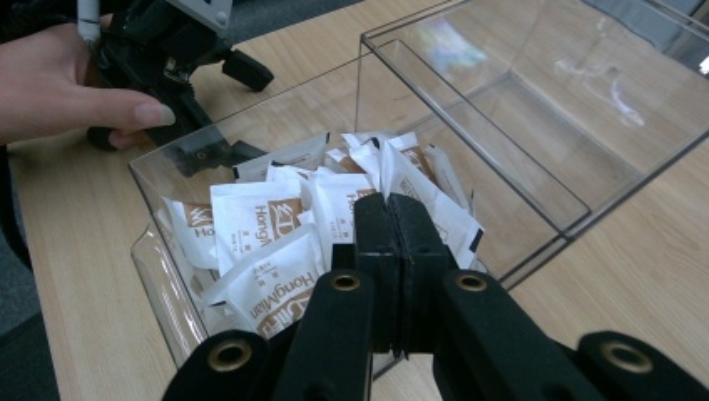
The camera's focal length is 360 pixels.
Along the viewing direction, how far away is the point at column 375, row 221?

Close to 0.098 m.

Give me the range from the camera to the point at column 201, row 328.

I'd estimate 0.146 m.

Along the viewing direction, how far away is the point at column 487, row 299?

The depth is 0.066 m.

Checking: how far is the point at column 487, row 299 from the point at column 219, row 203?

0.163 m

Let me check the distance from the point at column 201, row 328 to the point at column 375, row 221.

About 0.095 m apart.

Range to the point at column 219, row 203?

It's roughly 0.196 m from the lens.

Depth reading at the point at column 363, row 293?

Around 0.069 m.

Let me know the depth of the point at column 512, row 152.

Somewhere near 0.174 m.

